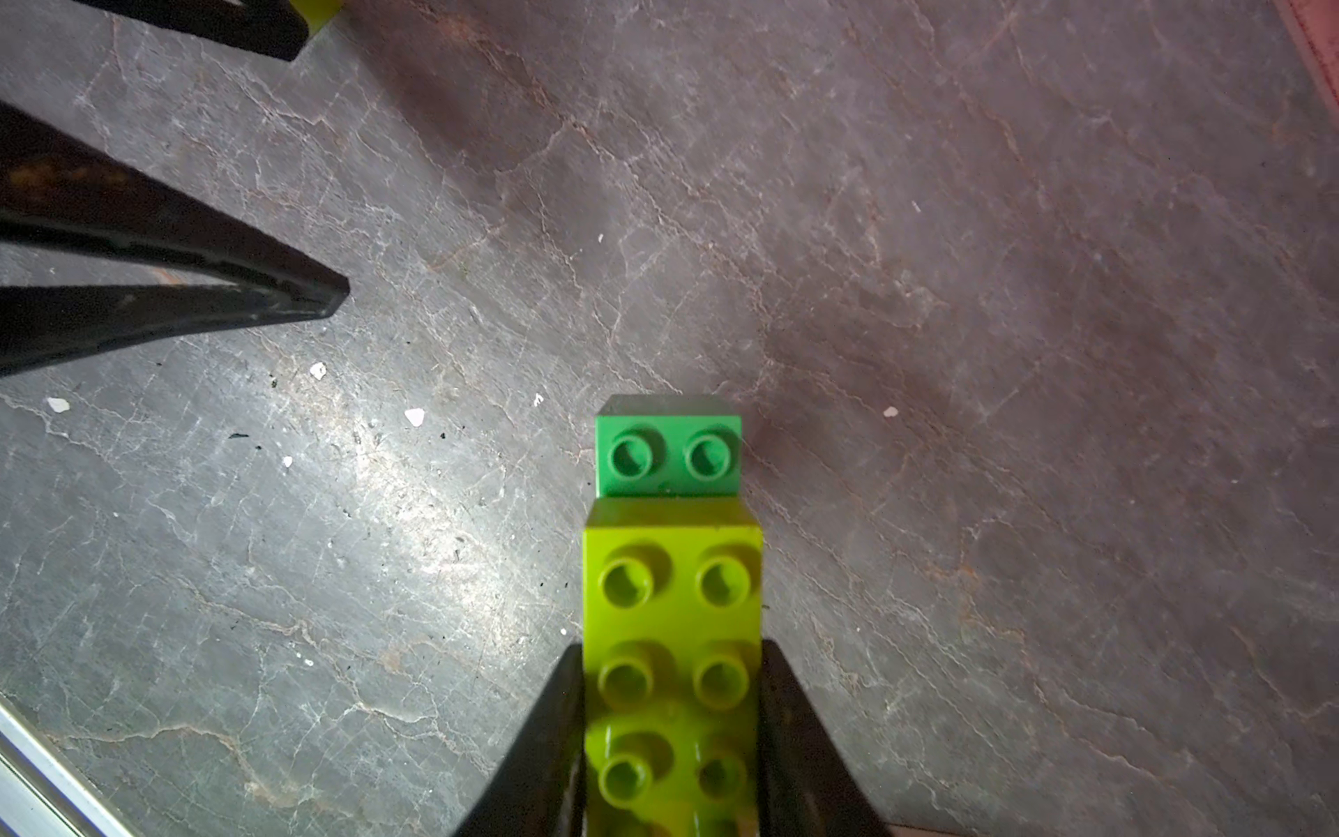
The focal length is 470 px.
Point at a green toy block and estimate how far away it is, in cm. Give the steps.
Position in the image: (671, 553)
Opposite edges: (584, 666), (759, 666)
Apparent span = 759 - 584 = 175 px
Real span ~ 3.1 cm
Distance = focal length * real span / apparent span = 470 * 3.1 / 175 = 8.3 cm
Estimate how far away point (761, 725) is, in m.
0.084
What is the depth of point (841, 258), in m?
0.239
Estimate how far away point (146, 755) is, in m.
0.233
